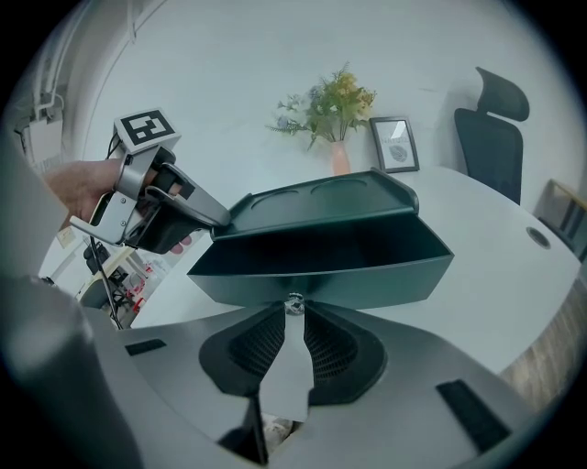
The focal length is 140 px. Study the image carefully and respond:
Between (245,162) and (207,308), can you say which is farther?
(245,162)

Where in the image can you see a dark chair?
(492, 120)

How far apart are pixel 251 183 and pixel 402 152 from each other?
0.593m

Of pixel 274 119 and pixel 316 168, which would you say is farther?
pixel 316 168

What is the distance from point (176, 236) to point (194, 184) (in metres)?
0.071

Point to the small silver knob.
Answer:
(294, 303)

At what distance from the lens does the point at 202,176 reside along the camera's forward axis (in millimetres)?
570

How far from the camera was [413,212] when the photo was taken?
0.107 metres

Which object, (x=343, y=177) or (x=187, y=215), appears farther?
(x=343, y=177)

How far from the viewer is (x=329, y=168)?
48.7 cm

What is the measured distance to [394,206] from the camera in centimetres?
11.5

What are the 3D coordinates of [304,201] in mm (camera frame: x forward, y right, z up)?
(179, 12, 41)

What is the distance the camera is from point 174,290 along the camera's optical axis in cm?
20.5

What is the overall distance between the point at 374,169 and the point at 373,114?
1.252 feet

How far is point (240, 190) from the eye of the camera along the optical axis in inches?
23.31

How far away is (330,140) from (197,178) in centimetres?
62.3

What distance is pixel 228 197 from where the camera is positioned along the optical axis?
0.619 m

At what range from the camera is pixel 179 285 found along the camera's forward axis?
0.705 ft

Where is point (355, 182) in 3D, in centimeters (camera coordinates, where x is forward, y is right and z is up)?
(18.9, 9.0, 7.5)
